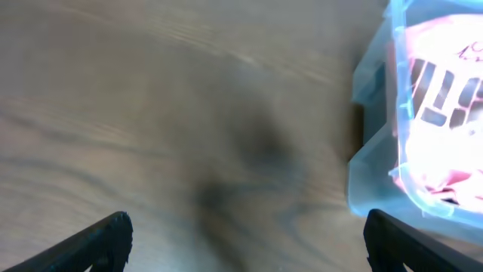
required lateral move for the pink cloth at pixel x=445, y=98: right
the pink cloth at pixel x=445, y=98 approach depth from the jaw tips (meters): 0.130
